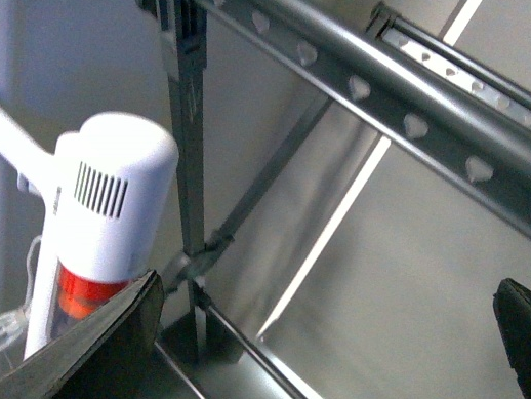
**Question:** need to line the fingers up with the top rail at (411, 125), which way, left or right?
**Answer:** Right.

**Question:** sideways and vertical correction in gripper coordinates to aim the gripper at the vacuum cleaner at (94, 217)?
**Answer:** 20.6 centimeters to the left, 14.5 centimeters down.

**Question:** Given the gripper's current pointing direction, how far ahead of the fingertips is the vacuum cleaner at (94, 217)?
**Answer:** About 27.7 centimeters.

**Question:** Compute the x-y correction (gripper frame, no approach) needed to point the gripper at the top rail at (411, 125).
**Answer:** 8.3 centimeters to the right, 3.0 centimeters down.

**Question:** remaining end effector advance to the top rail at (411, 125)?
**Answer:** About 21.8 centimeters.

